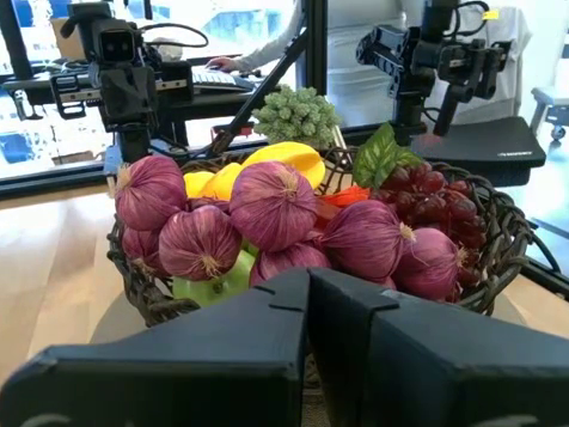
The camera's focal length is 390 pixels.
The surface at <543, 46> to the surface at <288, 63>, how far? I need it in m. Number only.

2.626

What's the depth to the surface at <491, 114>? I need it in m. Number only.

1.611

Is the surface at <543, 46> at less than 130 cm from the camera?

no

